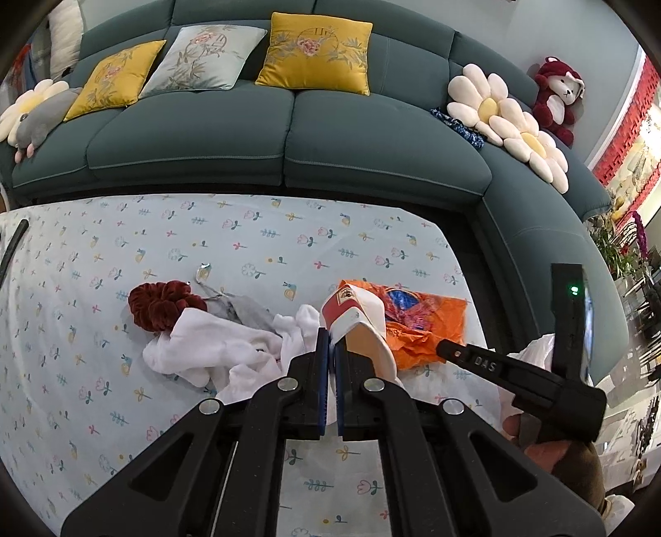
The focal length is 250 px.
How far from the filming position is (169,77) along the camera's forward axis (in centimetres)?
58.8

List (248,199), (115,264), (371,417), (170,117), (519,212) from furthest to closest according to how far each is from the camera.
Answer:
(519,212)
(170,117)
(248,199)
(115,264)
(371,417)

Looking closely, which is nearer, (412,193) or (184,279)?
(184,279)

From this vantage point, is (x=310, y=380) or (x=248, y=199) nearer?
(x=310, y=380)

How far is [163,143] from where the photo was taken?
53.5 cm

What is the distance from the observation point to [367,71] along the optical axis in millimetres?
838

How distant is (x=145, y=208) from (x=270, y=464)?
1.223 ft

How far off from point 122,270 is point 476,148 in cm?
111.4

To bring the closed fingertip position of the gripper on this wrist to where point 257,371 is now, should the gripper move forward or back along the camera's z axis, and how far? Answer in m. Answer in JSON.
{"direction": "forward", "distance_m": 0.045}

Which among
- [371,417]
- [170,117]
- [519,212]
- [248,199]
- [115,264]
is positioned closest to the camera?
[371,417]

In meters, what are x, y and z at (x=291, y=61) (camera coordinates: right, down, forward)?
(-0.146, -0.763, 0.702)

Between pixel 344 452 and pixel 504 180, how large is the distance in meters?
0.923

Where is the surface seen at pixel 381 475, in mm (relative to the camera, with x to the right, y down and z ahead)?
(45, 187, 170)

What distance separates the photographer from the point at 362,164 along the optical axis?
658 millimetres

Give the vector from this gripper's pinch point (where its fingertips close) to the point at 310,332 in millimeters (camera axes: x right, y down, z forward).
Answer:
(-16, 16, 67)

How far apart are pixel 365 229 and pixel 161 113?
0.749 meters

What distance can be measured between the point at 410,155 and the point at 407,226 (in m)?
0.424

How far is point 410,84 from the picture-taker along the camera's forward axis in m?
0.896

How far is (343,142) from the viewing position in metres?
0.628

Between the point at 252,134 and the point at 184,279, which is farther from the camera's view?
the point at 252,134

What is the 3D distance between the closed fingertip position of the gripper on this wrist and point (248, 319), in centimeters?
12.2

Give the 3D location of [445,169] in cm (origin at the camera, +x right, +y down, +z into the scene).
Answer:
(35.4, -30.8, 69.5)

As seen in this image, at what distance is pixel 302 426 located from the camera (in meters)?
0.067

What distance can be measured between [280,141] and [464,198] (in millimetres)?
620

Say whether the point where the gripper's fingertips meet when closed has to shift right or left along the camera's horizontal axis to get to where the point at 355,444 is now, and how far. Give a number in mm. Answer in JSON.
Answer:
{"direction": "right", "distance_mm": 21}

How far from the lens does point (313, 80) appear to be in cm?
75.3

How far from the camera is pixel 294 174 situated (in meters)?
0.677
